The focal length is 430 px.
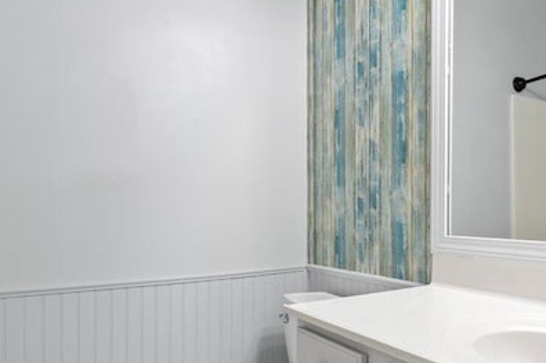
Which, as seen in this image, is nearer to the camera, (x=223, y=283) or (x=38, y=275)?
(x=38, y=275)

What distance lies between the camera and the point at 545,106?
1.11 meters

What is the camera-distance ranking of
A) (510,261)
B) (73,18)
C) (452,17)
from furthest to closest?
(73,18), (452,17), (510,261)

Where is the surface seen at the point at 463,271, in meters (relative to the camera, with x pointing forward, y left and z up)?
(1.24, -0.59, -0.28)

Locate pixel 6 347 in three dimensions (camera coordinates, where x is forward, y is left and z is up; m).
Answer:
(1.47, 0.84, -0.54)

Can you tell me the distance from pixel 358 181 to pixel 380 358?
96 cm

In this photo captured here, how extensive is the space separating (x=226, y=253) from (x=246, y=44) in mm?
898

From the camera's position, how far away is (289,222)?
6.54 feet

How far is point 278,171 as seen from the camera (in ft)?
6.51

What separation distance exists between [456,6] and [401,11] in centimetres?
22

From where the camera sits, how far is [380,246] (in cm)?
159

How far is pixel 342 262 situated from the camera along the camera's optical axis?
1.80 meters

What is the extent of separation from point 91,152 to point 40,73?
29cm

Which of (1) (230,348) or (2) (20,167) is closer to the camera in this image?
(2) (20,167)

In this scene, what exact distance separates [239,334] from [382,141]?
101 cm

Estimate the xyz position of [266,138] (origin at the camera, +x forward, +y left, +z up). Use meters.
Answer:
(1.96, 0.02, 0.19)

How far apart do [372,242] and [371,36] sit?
31.3 inches

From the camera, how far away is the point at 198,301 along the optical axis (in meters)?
1.76

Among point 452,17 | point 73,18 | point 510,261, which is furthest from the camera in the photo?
point 73,18

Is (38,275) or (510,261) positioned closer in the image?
(510,261)

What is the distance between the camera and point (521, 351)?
83cm

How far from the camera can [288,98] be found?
6.66 ft

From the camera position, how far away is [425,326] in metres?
0.88
